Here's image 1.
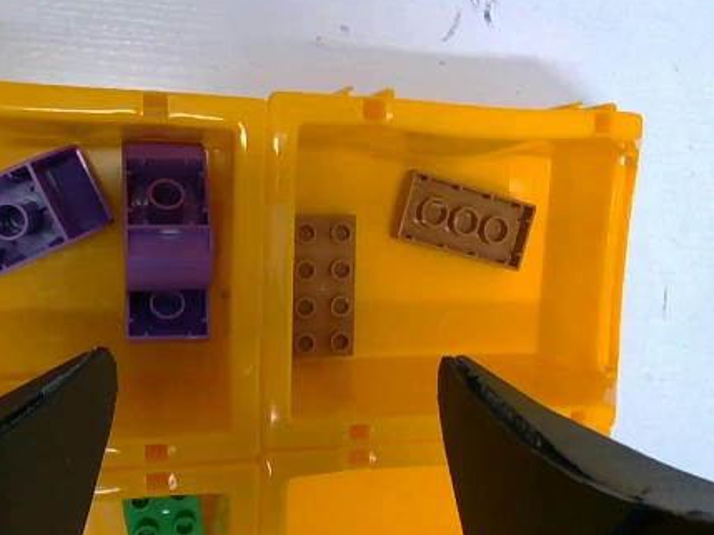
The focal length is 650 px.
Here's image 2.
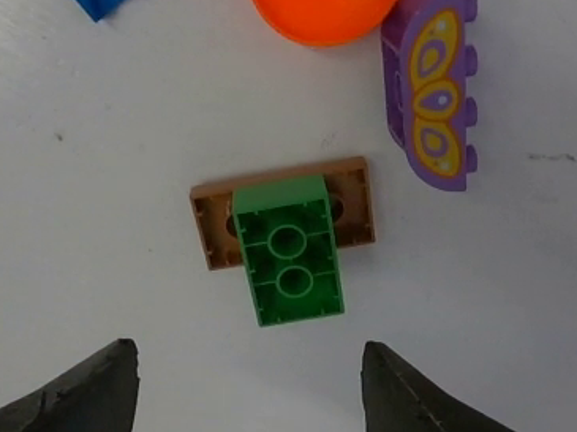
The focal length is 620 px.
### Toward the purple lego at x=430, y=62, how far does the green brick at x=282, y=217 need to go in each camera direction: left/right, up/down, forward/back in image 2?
4.3 centimeters to the right, 4.2 centimeters up and 2.9 centimeters back

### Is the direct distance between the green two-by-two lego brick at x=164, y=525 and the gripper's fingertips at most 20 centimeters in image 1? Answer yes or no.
yes

